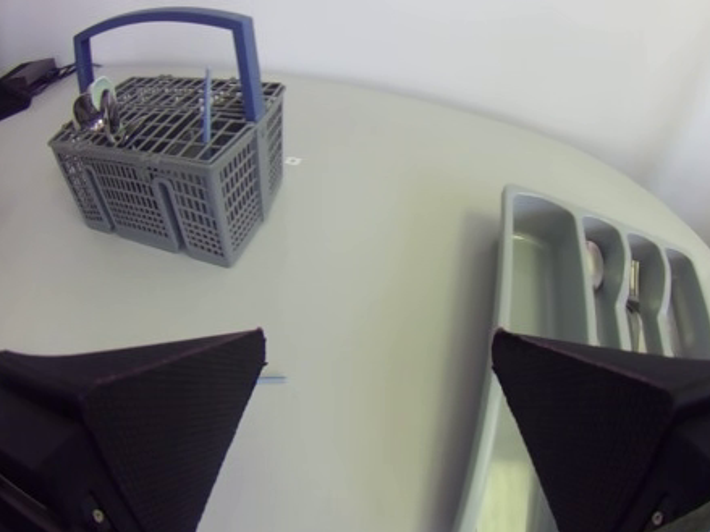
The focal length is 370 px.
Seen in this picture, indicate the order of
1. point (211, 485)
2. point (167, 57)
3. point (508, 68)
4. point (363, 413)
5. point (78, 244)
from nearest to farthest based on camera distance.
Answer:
point (211, 485) → point (363, 413) → point (78, 244) → point (508, 68) → point (167, 57)

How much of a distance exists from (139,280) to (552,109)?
0.679 m

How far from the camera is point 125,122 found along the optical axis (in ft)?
0.912

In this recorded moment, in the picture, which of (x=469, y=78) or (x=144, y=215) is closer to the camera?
(x=144, y=215)

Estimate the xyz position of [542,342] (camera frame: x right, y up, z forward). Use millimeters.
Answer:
(49, -21, 86)

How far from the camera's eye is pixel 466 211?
1.357 feet

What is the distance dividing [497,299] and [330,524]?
0.210m

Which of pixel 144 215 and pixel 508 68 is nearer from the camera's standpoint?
pixel 144 215

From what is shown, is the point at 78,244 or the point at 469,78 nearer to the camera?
the point at 78,244

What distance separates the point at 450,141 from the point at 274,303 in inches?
14.19

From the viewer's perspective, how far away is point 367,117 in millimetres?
535

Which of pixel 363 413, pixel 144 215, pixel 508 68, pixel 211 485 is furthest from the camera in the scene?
pixel 508 68

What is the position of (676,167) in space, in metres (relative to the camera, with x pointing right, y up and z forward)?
(0.664, 0.196, 0.524)

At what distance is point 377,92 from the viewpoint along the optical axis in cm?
59.8

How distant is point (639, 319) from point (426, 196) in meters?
0.292

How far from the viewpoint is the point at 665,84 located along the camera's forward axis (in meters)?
0.422

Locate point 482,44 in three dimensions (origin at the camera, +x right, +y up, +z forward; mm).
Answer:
(208, 369, 506)

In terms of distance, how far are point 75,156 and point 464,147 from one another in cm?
49.6

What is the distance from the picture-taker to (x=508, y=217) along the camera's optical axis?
32.5 centimetres

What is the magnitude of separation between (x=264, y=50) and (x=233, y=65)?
8.1cm

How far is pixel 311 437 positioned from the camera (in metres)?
0.244

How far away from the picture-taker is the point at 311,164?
0.445 meters

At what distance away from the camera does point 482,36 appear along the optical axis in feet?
1.626
